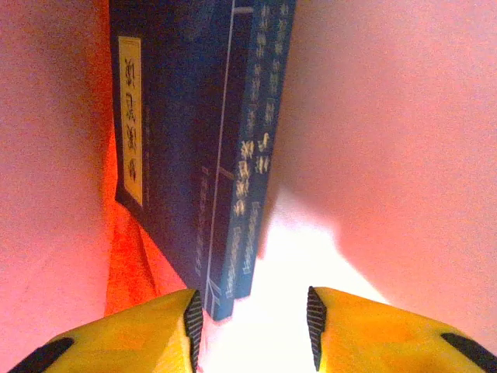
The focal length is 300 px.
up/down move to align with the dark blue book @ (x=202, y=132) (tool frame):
Up by 4.2 centimetres
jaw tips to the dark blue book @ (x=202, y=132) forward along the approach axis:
4.3 centimetres
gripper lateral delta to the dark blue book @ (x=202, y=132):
Left by 1.9 centimetres
